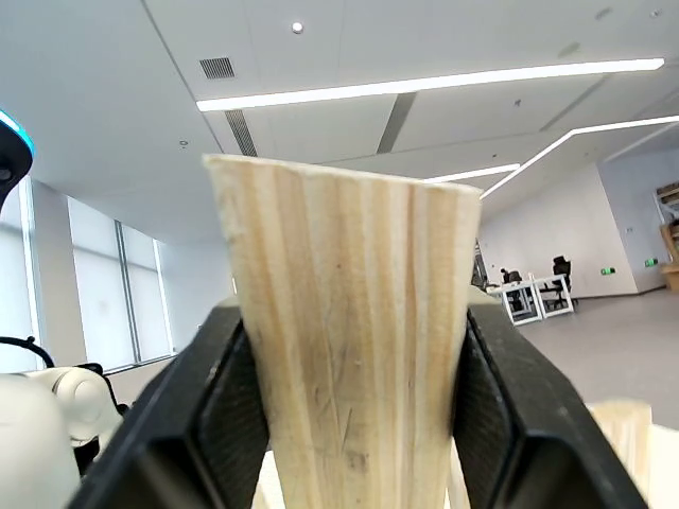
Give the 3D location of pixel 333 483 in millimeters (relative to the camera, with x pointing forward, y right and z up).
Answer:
(80, -5, -53)

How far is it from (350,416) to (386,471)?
0.063 feet

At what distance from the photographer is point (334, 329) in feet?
0.212

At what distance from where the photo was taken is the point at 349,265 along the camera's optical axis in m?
0.062

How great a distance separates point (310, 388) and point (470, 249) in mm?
44

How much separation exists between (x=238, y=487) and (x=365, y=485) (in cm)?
3.3

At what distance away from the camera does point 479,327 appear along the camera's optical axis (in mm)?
68

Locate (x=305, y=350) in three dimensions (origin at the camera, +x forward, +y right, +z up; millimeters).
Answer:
(66, -10, -17)

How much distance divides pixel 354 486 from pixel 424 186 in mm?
73

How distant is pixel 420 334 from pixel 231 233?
4.2 cm

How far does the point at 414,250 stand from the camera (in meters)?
0.062

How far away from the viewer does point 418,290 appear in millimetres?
63

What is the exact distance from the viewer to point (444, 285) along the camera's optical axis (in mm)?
63

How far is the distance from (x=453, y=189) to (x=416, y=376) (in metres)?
0.039

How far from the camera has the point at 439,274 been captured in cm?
6.3

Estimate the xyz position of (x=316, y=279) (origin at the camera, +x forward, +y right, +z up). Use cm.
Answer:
(6.2, -0.7, -0.2)

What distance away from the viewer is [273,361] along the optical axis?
0.221 ft

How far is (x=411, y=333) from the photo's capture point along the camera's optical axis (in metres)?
0.065
